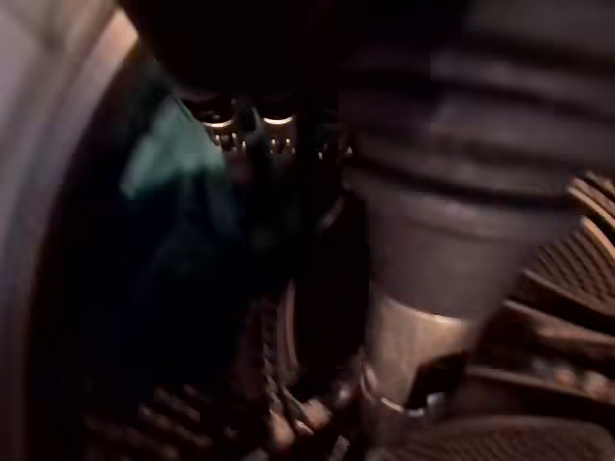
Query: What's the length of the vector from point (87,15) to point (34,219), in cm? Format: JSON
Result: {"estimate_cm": 6.5}
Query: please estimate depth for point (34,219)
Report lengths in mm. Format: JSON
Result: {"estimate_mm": 86}
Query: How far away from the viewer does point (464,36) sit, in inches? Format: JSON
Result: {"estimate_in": 1.6}
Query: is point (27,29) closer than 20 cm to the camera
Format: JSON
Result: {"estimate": true}
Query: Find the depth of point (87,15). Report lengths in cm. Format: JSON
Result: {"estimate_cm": 8.9}
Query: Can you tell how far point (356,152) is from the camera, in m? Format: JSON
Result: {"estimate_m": 0.056}
